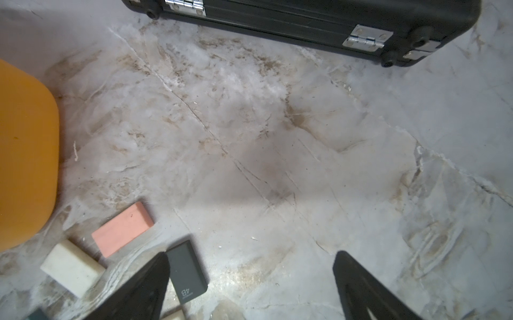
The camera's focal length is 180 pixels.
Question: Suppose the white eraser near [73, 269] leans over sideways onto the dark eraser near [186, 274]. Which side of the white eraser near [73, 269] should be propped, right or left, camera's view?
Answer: right

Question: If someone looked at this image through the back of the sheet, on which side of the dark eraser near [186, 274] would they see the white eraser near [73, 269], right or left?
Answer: right

